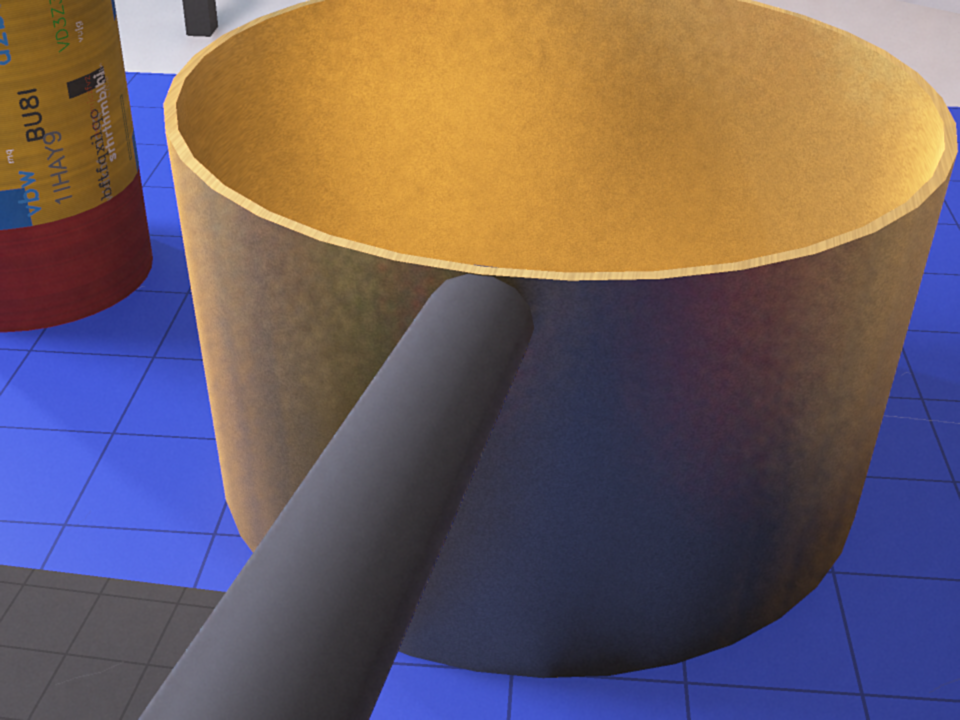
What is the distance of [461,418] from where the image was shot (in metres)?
0.189

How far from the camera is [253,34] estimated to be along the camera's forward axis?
358mm

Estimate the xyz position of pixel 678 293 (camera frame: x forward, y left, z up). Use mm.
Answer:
(242, -39, 13)

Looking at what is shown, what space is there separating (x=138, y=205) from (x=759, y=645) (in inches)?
10.71

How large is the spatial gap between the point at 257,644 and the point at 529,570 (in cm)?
15.9

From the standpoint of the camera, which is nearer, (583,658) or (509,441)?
(509,441)

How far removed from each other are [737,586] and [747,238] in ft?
0.499

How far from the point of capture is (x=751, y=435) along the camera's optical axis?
27.1 centimetres

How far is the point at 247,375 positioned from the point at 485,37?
17.1cm

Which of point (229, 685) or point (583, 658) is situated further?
point (583, 658)

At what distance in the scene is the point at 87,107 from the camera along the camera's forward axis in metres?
0.408

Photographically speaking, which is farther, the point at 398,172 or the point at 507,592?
the point at 398,172

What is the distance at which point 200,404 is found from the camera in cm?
39.8

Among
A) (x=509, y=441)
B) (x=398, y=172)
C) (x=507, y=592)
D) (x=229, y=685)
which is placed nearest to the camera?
(x=229, y=685)

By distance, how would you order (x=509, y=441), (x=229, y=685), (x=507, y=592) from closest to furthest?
(x=229, y=685) < (x=509, y=441) < (x=507, y=592)

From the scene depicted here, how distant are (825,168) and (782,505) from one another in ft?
0.429

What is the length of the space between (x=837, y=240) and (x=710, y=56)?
16.2 centimetres

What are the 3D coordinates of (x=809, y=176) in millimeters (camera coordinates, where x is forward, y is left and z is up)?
(385, -103, 57)

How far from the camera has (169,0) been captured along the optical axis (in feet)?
11.088

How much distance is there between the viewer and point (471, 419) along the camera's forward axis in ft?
0.631

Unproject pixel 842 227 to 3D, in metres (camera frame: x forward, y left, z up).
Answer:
(0.374, -0.110, 0.040)

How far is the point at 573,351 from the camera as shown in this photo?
247 millimetres

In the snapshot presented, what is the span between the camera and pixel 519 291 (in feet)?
0.788
